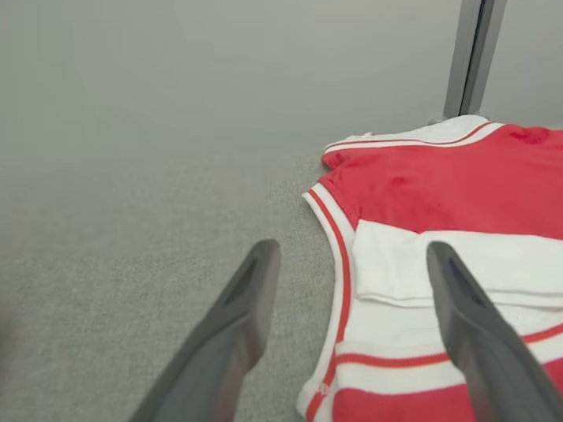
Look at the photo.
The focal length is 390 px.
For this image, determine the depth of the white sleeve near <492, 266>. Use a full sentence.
The picture puts the white sleeve near <492, 266> at a depth of 16.6 cm.
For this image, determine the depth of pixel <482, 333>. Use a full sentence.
The picture puts pixel <482, 333> at a depth of 6.8 cm.
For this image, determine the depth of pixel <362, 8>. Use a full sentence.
The picture puts pixel <362, 8> at a depth of 49.7 cm.
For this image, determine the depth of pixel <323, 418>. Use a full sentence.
The picture puts pixel <323, 418> at a depth of 13.6 cm.
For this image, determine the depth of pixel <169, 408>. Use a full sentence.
The picture puts pixel <169, 408> at a depth of 6.4 cm.
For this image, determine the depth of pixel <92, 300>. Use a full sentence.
The picture puts pixel <92, 300> at a depth of 20.7 cm.
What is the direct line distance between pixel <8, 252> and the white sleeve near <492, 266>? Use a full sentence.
The real-world distance between pixel <8, 252> and the white sleeve near <492, 266> is approximately 26.8 cm.
